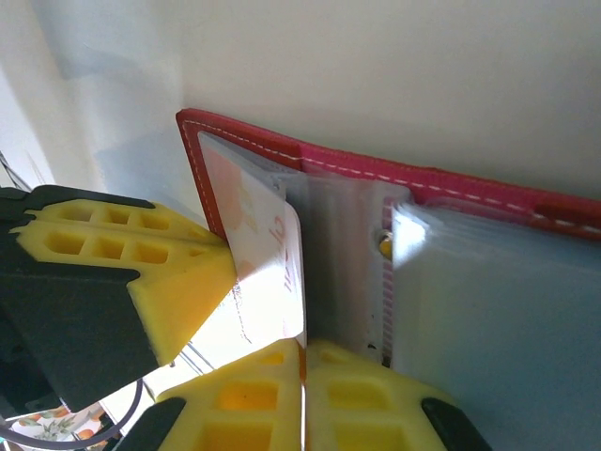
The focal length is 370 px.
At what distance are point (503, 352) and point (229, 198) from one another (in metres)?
0.08

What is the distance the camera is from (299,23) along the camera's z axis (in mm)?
66

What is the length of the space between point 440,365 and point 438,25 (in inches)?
2.31

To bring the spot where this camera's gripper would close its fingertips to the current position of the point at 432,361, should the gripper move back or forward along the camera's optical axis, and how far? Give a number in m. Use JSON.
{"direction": "back", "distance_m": 0.022}

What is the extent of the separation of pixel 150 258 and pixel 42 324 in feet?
0.11

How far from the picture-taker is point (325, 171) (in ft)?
0.25

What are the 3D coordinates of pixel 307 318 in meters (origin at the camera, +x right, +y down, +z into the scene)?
(0.002, 0.026, 0.103)

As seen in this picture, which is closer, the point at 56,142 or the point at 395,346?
the point at 395,346

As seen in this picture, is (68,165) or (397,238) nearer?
(397,238)

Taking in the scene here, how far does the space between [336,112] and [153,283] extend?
0.07 metres

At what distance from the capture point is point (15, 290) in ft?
0.30

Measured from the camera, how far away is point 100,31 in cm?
12.1

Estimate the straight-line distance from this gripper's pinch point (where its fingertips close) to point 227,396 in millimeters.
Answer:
29

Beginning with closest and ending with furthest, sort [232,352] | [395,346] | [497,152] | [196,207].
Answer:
[497,152]
[395,346]
[196,207]
[232,352]

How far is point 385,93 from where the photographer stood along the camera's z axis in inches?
2.39

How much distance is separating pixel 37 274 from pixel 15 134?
33.9 cm

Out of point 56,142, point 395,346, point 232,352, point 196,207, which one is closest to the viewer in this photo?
point 395,346

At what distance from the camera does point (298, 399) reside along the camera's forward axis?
2.48 inches

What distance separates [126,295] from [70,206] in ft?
0.15

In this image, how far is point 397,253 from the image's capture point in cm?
6.7

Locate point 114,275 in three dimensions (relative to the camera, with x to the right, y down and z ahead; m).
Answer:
(-0.050, 0.014, 0.100)

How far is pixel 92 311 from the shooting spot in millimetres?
100

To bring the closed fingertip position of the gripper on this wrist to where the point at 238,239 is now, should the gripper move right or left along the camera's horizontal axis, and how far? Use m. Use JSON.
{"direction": "left", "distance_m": 0.020}

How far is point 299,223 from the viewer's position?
7.9cm

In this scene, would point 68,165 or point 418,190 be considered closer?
point 418,190

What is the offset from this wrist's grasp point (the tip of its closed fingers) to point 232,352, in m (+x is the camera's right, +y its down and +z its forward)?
(-0.036, 0.033, 0.099)

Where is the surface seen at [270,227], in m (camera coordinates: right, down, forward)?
(-0.007, 0.001, 0.091)
